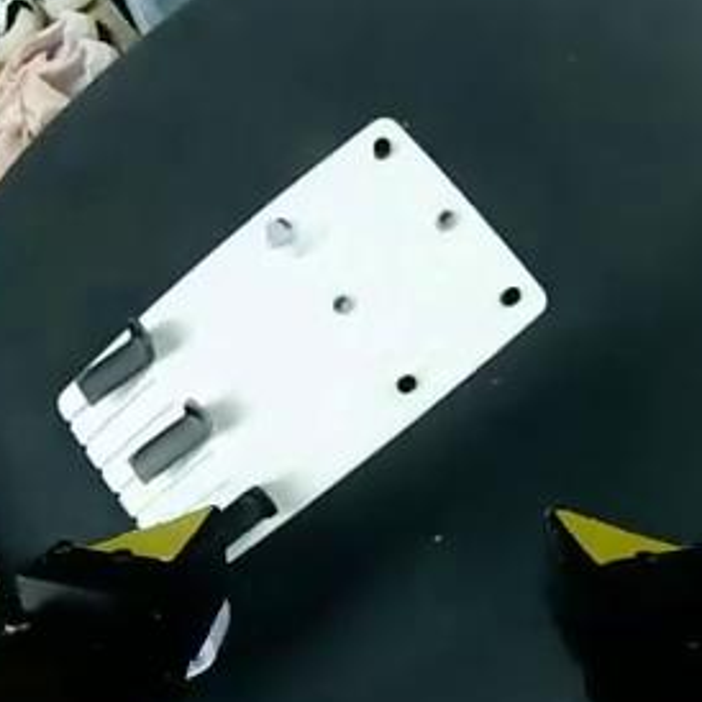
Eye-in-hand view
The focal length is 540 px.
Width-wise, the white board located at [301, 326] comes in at 0.159 m.
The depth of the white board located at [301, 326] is 0.324 m.
